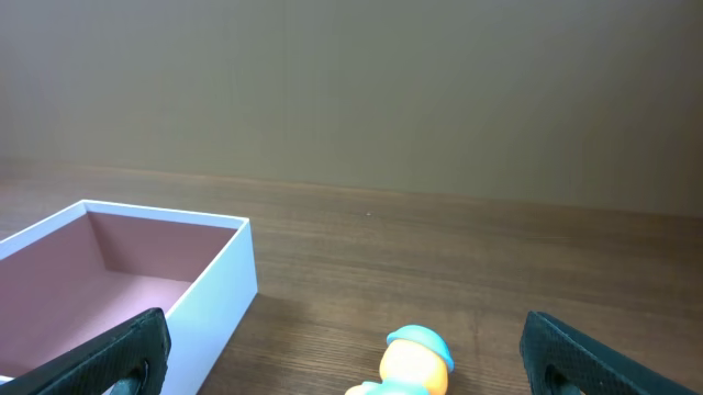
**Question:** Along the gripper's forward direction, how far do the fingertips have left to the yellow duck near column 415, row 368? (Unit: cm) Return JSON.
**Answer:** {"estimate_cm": 11.2}

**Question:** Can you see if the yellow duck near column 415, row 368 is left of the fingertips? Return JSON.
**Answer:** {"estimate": false}

